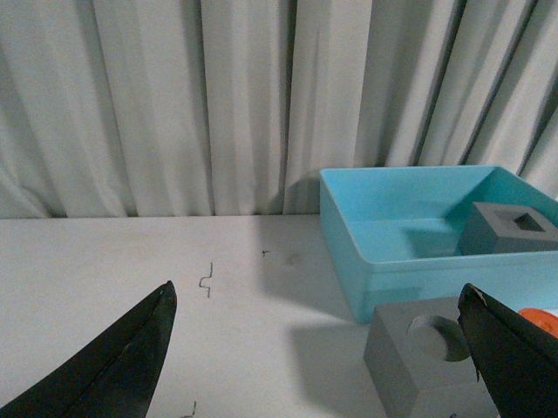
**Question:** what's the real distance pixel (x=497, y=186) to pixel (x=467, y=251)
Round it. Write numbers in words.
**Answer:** fifteen centimetres

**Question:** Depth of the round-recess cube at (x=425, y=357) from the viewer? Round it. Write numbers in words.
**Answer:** twenty-eight centimetres

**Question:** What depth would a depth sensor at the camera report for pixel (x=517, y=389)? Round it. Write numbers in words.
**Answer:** eight centimetres

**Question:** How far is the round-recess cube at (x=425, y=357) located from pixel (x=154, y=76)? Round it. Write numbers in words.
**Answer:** forty-six centimetres

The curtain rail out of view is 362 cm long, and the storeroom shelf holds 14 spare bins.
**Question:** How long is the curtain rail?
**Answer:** 362 cm

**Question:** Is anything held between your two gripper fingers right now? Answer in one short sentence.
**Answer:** No, your fingers are open and nothing is held between them.

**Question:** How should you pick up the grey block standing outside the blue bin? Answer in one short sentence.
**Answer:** Close your fingers on two opposite flat sides of the block and lift it straight up.

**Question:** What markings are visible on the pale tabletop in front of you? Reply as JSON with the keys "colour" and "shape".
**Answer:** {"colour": "black", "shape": "short squiggly lines"}

